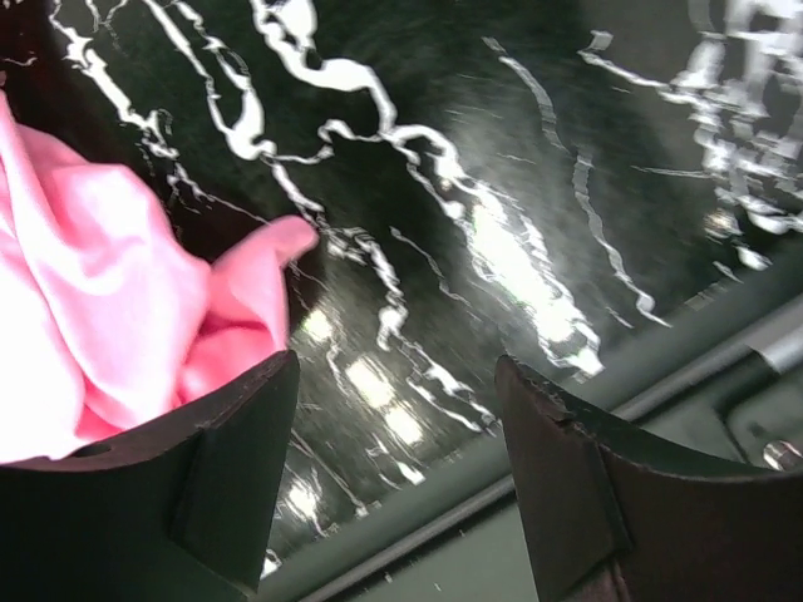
Q1. If you want to line up with the cloth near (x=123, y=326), is it a left or a right move?
A1. Left

Q2. Would the hand remain short of the cloth following a 2 centimeters forward move along its axis? Return a boolean.
A2. True

